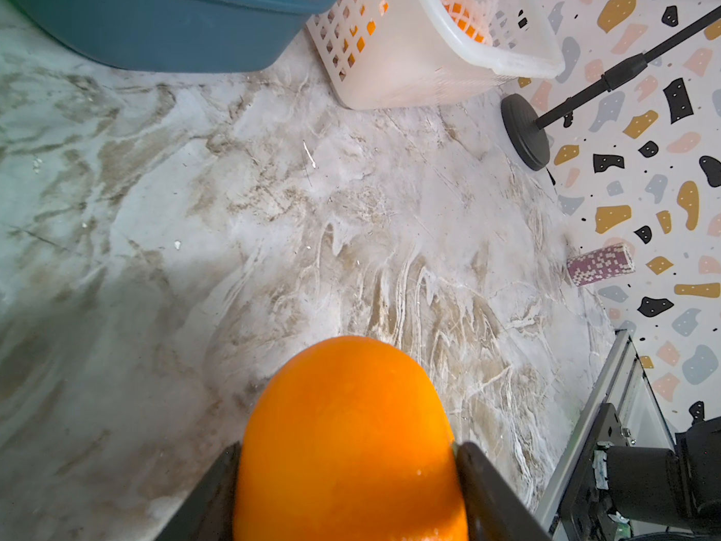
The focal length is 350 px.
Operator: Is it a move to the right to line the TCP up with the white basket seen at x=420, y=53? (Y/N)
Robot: Y
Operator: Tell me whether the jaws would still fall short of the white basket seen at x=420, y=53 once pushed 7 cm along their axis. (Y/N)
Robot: Y
